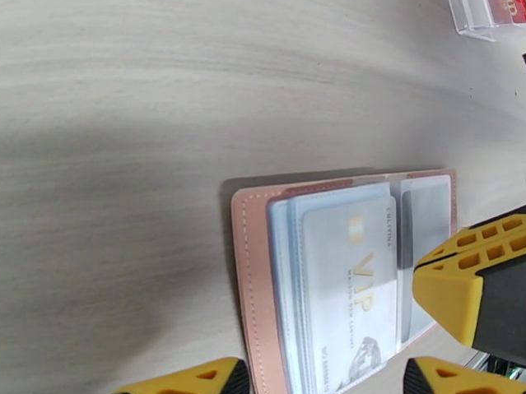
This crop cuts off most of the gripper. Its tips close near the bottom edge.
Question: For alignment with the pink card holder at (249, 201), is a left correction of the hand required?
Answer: Yes

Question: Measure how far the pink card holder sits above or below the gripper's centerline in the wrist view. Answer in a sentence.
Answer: According to the wrist camera, the pink card holder sits relative to the claw's center line at 33 mm up.

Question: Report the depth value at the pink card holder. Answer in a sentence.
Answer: The estimated depth of the pink card holder from the camera is 119 mm.

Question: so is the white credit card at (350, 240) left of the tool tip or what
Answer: No

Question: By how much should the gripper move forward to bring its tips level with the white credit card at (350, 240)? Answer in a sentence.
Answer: The fingertips would come level with the white credit card at (350, 240) after a forward move of 64 mm.

